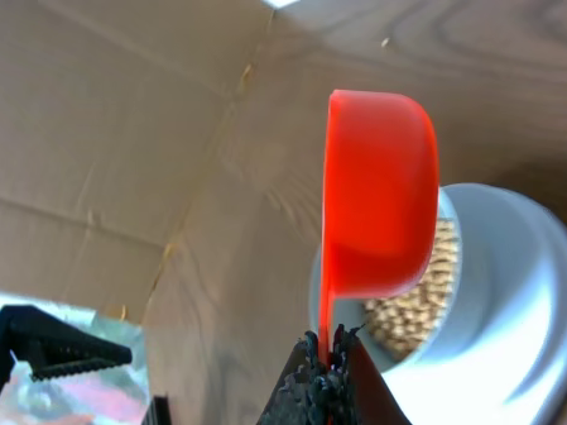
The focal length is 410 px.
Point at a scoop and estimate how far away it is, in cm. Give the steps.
Position in the image: (380, 165)
Opposite edges: (324, 226), (434, 230)
Size in pixels = sqrt((434 - 324)^2 + (230 - 226)^2) = 110 px
Actual size: about 2.7 cm
Depth = focal length * actual size / size in pixels = 410 * 2.7 / 110 = 10.1 cm
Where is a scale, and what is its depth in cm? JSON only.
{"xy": [479, 399], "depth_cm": 21.0}
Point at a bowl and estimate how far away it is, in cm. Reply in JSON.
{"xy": [451, 337], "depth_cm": 20.1}
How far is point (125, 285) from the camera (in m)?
0.960
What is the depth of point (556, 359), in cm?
19.5
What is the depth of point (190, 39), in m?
0.844
